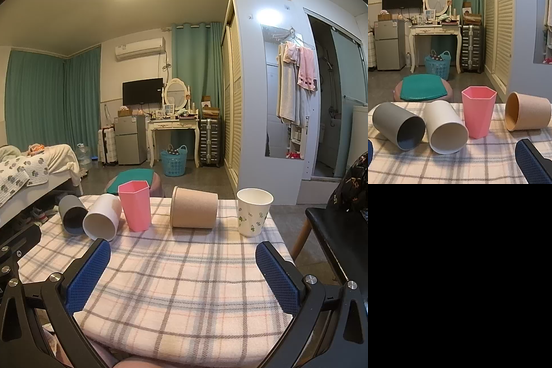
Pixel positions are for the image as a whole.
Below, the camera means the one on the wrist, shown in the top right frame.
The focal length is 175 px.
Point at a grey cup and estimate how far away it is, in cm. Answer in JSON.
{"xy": [398, 125], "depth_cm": 29.1}
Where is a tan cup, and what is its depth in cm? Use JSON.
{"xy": [528, 115], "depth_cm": 32.9}
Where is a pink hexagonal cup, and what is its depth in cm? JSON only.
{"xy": [478, 112], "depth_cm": 32.6}
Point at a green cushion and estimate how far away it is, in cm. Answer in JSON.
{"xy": [422, 88], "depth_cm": 73.5}
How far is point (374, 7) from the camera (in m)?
2.711
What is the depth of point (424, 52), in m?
2.796
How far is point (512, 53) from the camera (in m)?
1.338
